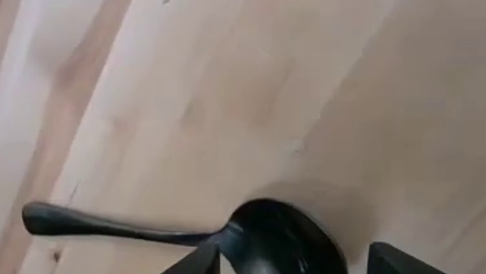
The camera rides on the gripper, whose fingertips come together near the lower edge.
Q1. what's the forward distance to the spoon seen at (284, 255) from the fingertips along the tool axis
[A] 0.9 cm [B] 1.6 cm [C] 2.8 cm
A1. [C] 2.8 cm

